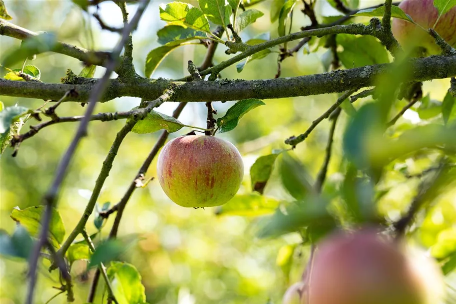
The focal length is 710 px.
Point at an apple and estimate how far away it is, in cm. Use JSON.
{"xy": [200, 170], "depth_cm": 59.8}
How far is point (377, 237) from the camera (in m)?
0.40
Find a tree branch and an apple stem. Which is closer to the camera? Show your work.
Tree branch: pixel (327, 155), depth ≈ 73.2 cm
Apple stem: pixel (210, 118), depth ≈ 62.8 cm
Depths: 62.8 < 73.2
Closer to the camera: apple stem
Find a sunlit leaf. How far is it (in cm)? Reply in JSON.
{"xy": [248, 206], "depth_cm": 73.8}
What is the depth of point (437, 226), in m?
0.78
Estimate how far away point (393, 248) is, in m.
0.40
